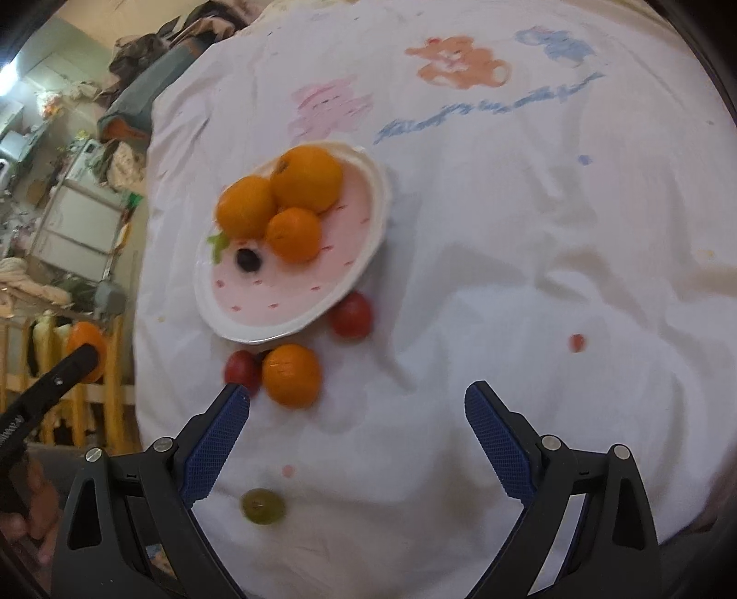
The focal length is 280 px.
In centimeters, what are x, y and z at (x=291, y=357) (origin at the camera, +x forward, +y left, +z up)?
(17.6, 4.2, -3.2)

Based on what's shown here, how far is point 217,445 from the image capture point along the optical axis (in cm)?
8.0

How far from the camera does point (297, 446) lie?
0.177m

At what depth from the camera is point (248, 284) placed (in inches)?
9.71

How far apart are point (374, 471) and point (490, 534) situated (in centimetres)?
8.4

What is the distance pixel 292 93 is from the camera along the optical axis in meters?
0.312

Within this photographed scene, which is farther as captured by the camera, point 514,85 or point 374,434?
point 514,85

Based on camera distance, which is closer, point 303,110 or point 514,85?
point 514,85

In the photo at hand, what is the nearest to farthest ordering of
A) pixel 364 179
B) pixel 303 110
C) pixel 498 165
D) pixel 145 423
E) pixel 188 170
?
pixel 498 165, pixel 364 179, pixel 145 423, pixel 303 110, pixel 188 170

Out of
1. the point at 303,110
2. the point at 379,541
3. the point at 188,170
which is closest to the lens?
the point at 379,541

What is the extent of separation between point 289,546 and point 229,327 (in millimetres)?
179

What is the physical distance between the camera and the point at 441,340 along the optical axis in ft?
0.535

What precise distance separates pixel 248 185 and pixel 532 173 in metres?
0.233

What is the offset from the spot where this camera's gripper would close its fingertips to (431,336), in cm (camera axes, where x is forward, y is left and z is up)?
(3.8, -4.3, 1.8)

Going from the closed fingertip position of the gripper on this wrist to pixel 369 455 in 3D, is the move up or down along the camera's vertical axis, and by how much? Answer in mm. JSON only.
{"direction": "down", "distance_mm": 51}

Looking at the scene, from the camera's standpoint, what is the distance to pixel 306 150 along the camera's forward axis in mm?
203

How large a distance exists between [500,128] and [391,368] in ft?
0.690

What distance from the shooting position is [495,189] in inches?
6.76

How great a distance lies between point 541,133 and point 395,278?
17.7cm

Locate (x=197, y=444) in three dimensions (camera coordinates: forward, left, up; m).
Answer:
(0.069, 0.049, -0.042)

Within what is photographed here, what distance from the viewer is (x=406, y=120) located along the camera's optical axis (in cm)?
21.7

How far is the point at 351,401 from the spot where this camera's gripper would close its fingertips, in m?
0.053

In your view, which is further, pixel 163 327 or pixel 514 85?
pixel 163 327

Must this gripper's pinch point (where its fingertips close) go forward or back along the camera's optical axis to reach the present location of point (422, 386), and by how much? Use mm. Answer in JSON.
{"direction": "forward", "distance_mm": 29}

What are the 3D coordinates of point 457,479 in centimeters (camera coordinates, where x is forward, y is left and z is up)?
(12.3, -5.3, -9.2)

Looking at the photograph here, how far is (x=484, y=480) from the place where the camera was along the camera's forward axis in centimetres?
11.8

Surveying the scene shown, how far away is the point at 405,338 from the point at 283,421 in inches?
4.18
